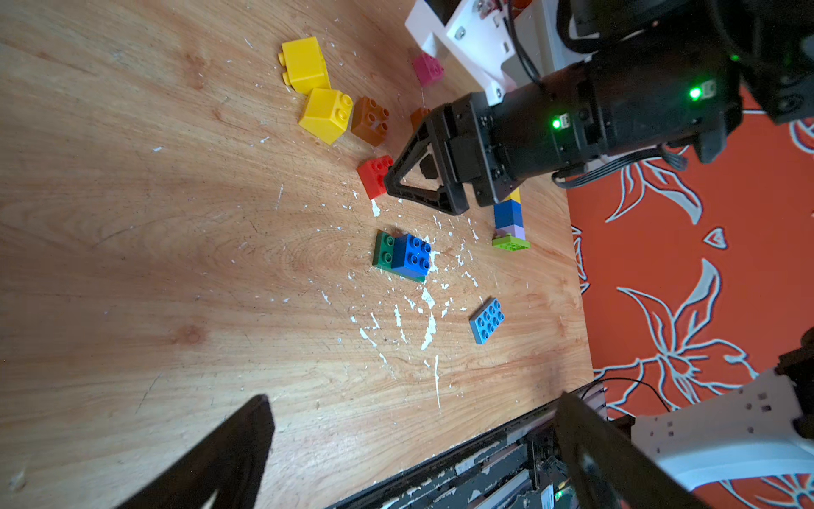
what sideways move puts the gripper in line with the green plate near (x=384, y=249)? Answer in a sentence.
Lining my fingers up with the green plate near (x=384, y=249) takes a sideways move of 2.6 centimeters to the left.
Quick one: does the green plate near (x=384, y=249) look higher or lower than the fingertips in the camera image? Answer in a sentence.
The green plate near (x=384, y=249) is higher in the camera image.
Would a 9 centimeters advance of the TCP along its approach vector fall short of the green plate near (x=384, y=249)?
yes
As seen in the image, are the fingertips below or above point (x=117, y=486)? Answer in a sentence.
The fingertips appear above point (x=117, y=486) in the image.
